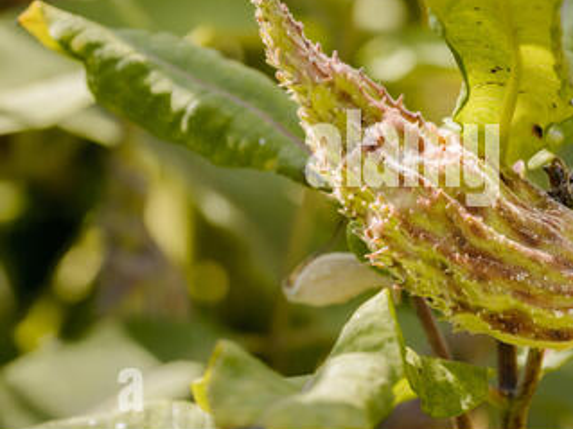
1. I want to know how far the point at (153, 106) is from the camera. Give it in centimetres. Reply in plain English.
Depth: 29.7 cm.
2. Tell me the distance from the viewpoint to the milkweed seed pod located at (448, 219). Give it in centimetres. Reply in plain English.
25.6 cm, roughly.
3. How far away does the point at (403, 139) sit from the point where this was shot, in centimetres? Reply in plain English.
26.1 cm, roughly.
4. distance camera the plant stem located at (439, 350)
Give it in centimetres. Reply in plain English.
Its depth is about 29.7 cm.
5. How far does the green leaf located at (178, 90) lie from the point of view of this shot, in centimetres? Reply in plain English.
The depth is 29.7 cm.
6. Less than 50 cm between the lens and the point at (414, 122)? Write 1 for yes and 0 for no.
1
